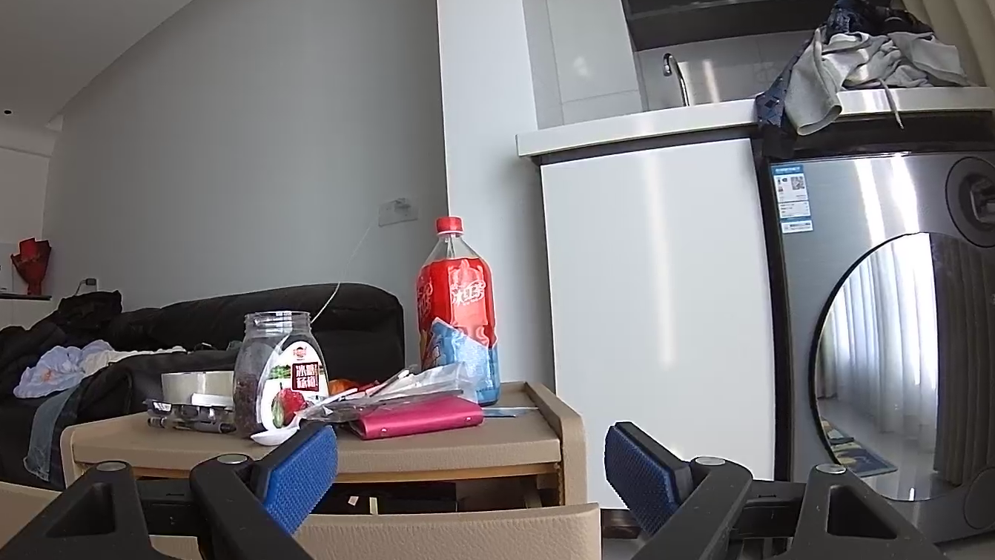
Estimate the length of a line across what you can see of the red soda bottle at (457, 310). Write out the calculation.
Actual size ~ 8.5 cm
Opposite edges: (418, 314), (493, 308)
Size in pixels = sqrt((493 - 418)**2 + (314 - 308)**2) = 75 px
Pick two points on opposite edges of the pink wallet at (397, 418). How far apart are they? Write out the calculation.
Actual size ~ 11.1 cm
Opposite edges: (350, 425), (480, 407)
Size in pixels = sqrt((480 - 350)**2 + (425 - 407)**2) = 131 px
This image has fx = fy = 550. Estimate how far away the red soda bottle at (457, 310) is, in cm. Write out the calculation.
Depth = focal length * actual size / size in pixels = 550 * 8.5 / 75 = 62.3 cm
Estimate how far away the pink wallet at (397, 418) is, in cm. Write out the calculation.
Depth = focal length * actual size / size in pixels = 550 * 11.1 / 131 = 46.6 cm
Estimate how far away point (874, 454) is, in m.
0.813
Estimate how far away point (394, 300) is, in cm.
192.5
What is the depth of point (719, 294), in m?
1.009
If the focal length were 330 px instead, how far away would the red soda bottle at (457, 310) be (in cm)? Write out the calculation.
Depth = focal length * actual size / size in pixels = 330 * 8.5 / 75 = 37.4 cm
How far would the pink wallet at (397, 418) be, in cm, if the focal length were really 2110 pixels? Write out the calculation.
Depth = focal length * actual size / size in pixels = 2110 * 11.1 / 131 = 178.8 cm
